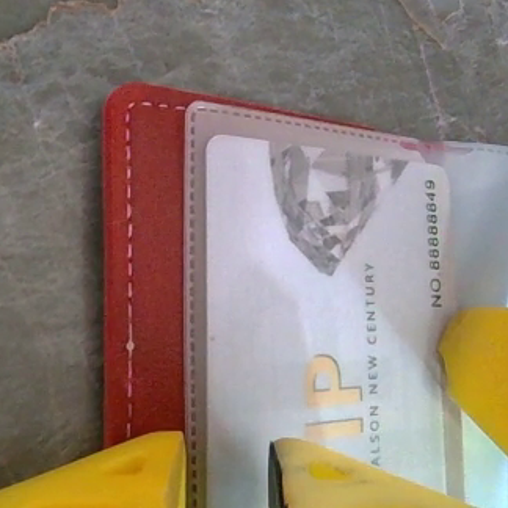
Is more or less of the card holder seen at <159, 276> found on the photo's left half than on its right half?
more
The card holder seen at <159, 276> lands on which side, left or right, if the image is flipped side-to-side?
right
